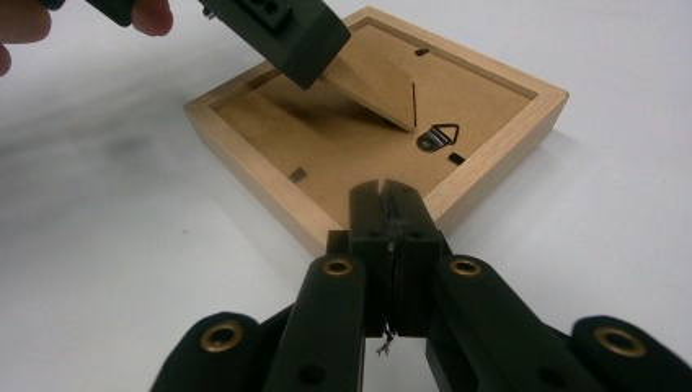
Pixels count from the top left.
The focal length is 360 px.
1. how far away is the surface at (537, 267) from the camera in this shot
About 5.3 in.
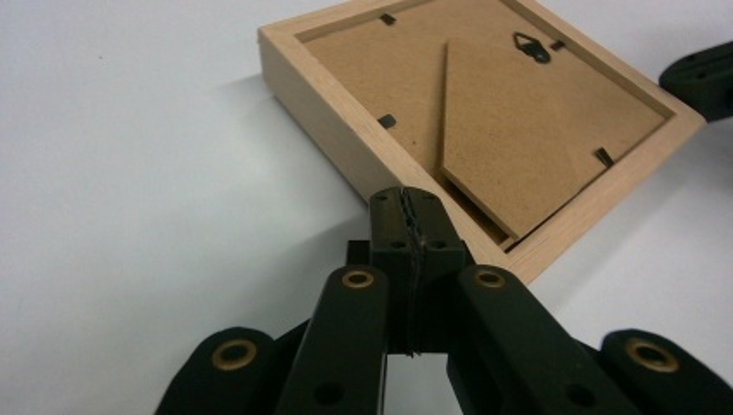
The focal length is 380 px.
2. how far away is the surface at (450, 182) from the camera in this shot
About 4.3 in.
